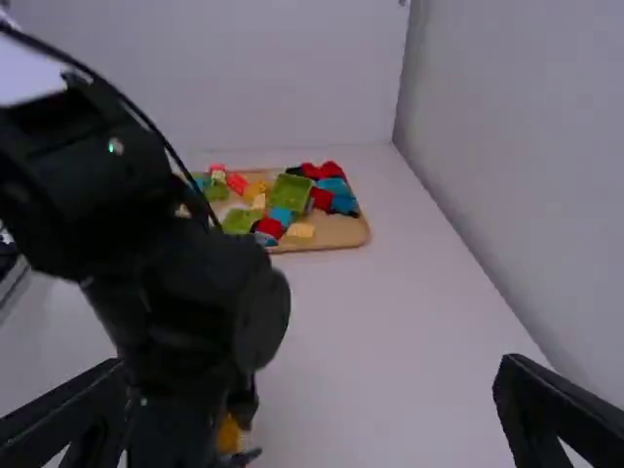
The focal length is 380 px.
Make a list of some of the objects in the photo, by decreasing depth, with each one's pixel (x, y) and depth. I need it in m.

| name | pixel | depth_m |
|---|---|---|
| red toy block | [330, 169] | 0.766 |
| red toy block | [310, 171] | 0.757 |
| red toy block | [235, 181] | 0.748 |
| blue toy block | [337, 186] | 0.722 |
| green toy block | [215, 190] | 0.705 |
| red toy block | [323, 198] | 0.686 |
| blue toy block | [343, 205] | 0.677 |
| green toy block | [292, 192] | 0.669 |
| wooden tray | [332, 231] | 0.645 |
| blue toy block | [284, 215] | 0.635 |

